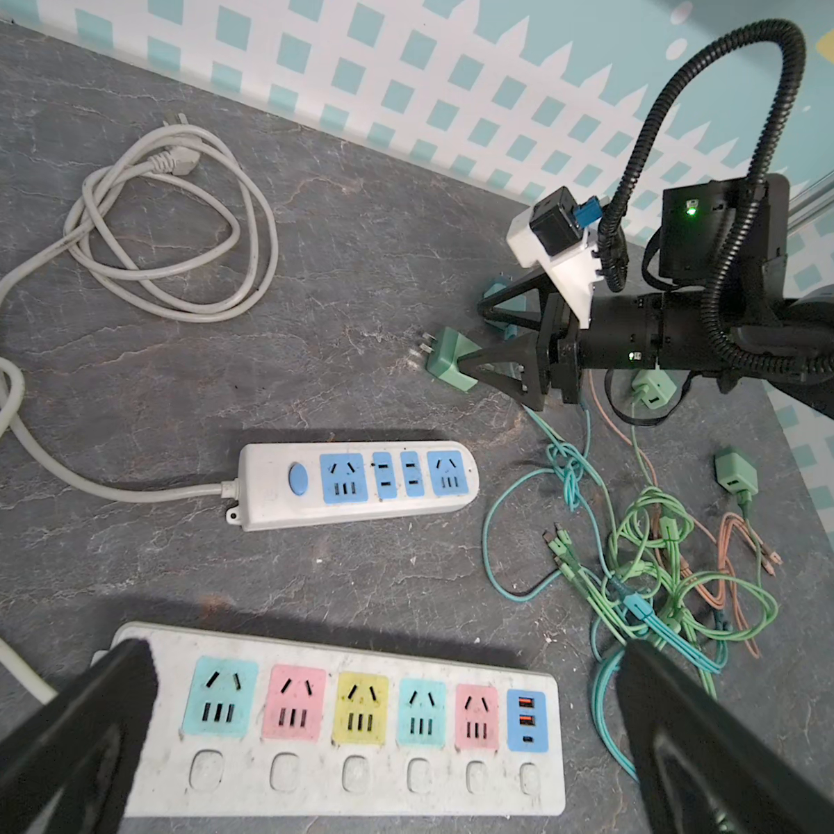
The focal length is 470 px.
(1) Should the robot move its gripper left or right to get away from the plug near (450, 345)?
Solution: Left.
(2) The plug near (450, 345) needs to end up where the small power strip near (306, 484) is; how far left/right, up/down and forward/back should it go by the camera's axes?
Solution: Left 11.5cm / down 10.2cm / back 10.9cm.
